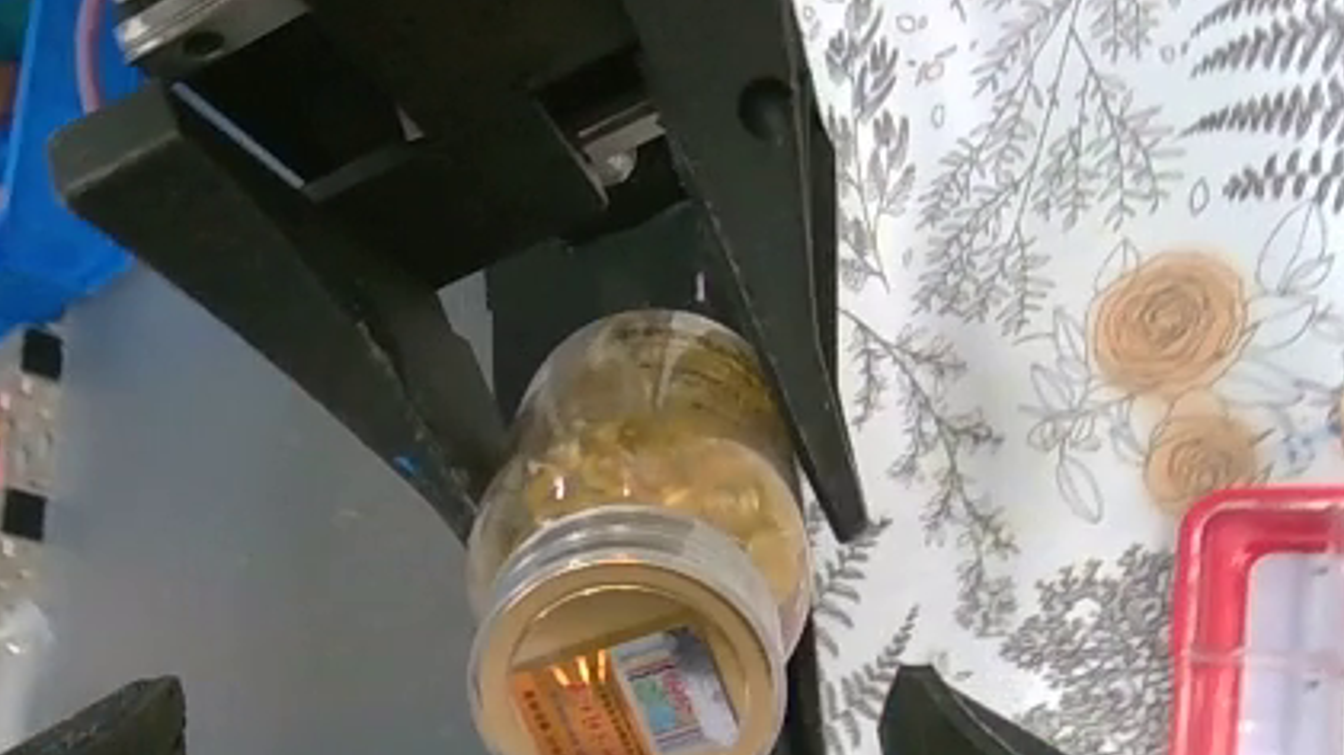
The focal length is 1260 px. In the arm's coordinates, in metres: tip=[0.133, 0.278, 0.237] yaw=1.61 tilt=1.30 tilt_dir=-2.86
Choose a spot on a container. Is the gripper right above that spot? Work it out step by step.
Container: at (635, 542)
Going straight down, the gripper lands at: (588, 715)
Gap right in the picture ≈ 0.010 m
Gap up in the picture ≈ 0.020 m
Picture right, in the arm's axes = (cos(yaw), sin(yaw)) = (cos(1.61), sin(1.61)) = (-0.039, 0.999)
Picture up, in the arm's axes = (-sin(yaw), cos(yaw)) = (-0.999, -0.039)
Move = gap right × picture right + gap up × picture up = 0.010 × (-0.039, 0.999) + 0.020 × (-0.999, -0.039) = (-0.020, 0.009) m
Goal = tip + move = (0.133, 0.278) + (-0.020, 0.009) = (0.113, 0.287) m
Length of the move = √((-0.020)² + 0.009²) = 0.022 m
Lined up (within 0.02 m)? 0.022 ≥ 0.02, so no
